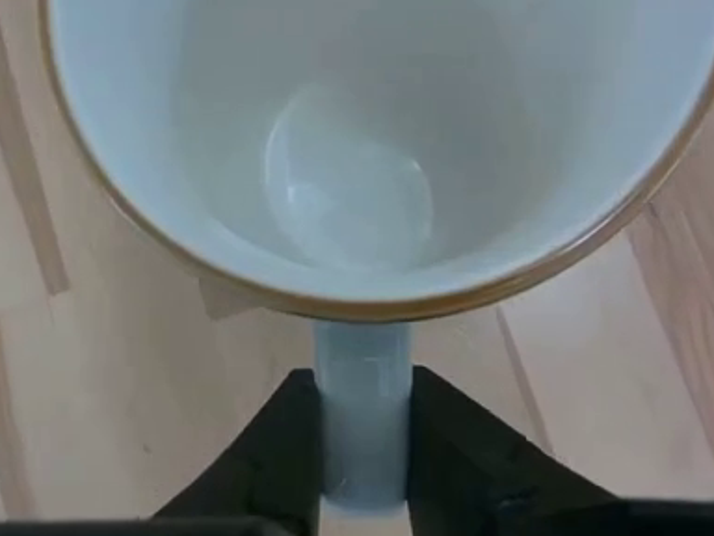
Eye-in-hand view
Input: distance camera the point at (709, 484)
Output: 18.8 centimeters
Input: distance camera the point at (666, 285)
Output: 19.4 centimeters
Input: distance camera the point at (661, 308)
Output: 19.4 centimeters
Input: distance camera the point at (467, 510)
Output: 6.6 centimeters
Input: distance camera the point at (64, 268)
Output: 19.6 centimeters
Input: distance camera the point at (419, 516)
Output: 8.0 centimeters
